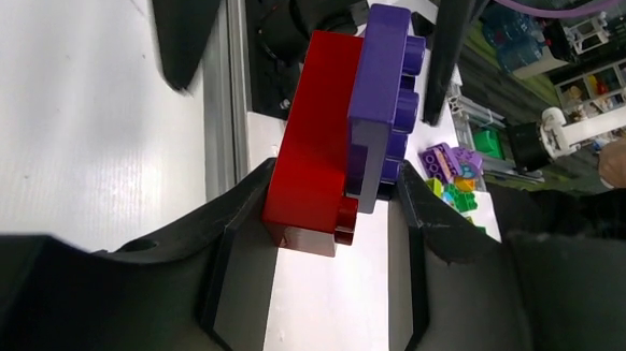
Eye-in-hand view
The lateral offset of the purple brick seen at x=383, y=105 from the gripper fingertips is 0.6 in right.
